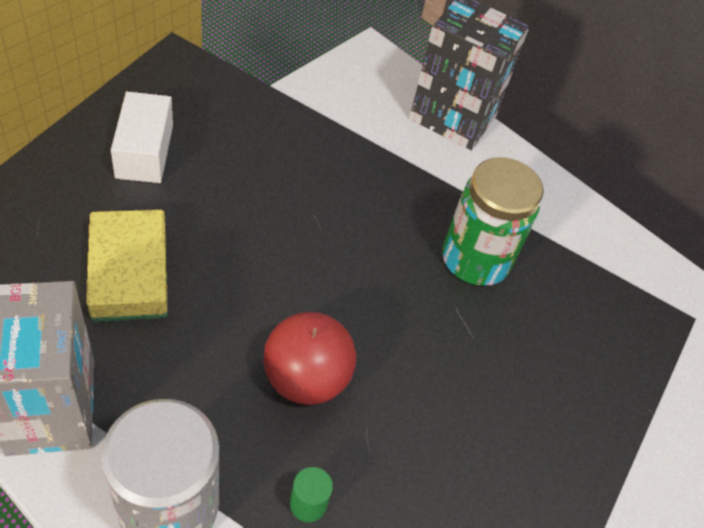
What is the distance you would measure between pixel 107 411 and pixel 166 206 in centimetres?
21.4

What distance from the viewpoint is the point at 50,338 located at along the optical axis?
566mm

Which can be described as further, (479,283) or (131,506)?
(479,283)

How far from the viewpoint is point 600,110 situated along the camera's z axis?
1.027 meters

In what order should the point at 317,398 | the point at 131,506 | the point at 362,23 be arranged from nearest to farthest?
1. the point at 131,506
2. the point at 317,398
3. the point at 362,23

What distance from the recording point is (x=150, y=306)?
2.304 ft

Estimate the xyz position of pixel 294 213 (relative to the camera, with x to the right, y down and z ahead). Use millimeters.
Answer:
(-55, -48, 806)

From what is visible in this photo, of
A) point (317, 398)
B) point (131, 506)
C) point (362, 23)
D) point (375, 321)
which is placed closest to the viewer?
point (131, 506)

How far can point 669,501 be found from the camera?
685mm

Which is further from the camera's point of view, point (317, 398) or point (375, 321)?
point (375, 321)

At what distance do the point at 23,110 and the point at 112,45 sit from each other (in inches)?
5.92

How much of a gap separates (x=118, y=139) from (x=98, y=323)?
180 mm

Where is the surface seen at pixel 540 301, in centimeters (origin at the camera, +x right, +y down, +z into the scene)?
(17.6, 3.5, 78.3)

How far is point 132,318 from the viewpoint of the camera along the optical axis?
71.4 centimetres

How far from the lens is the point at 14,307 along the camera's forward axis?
57.6 cm

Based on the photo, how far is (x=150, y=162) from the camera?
2.567 feet

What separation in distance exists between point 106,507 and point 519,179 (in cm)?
42.3

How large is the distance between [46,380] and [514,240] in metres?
0.395

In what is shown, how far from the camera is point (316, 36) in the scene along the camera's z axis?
234.8 centimetres

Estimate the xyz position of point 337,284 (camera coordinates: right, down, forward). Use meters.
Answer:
(-0.014, 0.019, 0.765)

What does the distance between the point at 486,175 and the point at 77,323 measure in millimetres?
352

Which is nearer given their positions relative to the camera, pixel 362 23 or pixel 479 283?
pixel 479 283

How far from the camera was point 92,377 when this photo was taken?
0.676 meters
